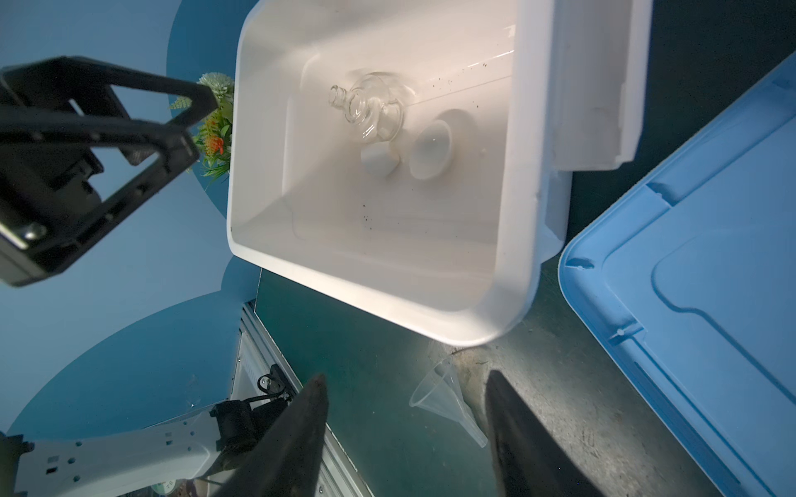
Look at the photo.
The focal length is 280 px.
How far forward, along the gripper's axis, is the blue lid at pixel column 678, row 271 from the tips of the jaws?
Approximately 9.3 centimetres
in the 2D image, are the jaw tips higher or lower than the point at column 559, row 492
Higher
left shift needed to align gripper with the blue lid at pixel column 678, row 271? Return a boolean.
False
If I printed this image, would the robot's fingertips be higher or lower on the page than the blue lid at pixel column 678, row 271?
Lower
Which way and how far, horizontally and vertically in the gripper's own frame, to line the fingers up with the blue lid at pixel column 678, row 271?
Right by 19.1 centimetres; down by 2.3 centimetres
